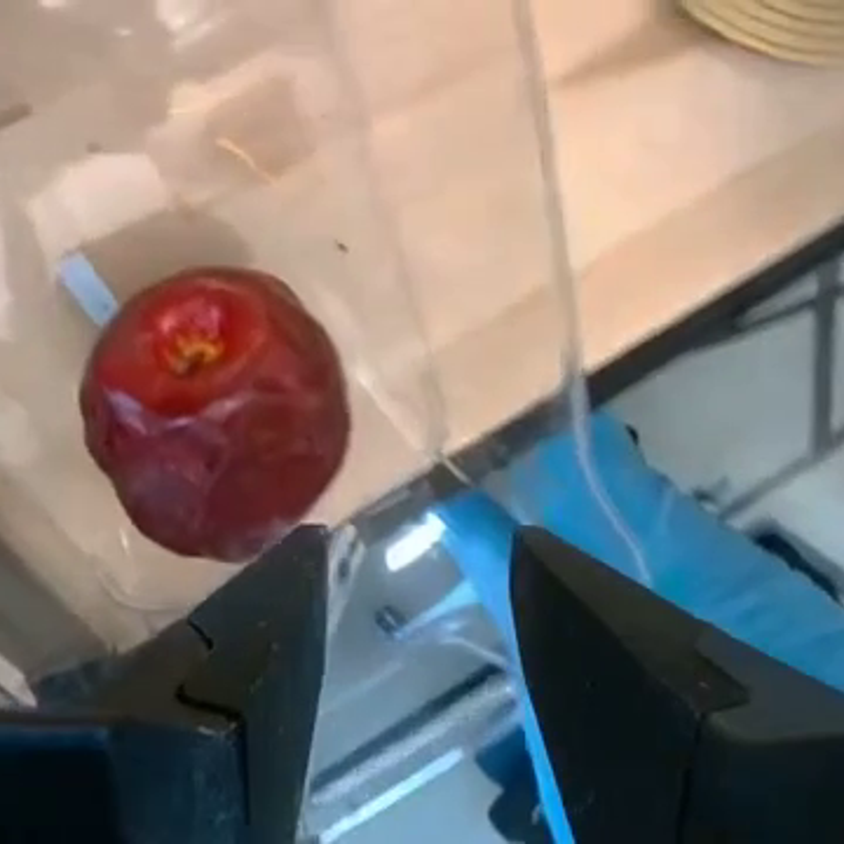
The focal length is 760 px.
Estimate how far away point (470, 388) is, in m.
0.308
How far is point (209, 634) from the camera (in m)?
0.071
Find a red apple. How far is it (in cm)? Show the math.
Position in the image: (212, 388)
Edge pixels: (111, 481), (327, 337)
Size in the image = √((327 - 111)² + (481 - 337)²) = 260 px
Physical size ≈ 6.7 cm
Distance = focal length × physical size / size in the image = 760 × 6.7 / 260 = 19.6 cm
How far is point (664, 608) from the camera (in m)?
0.078
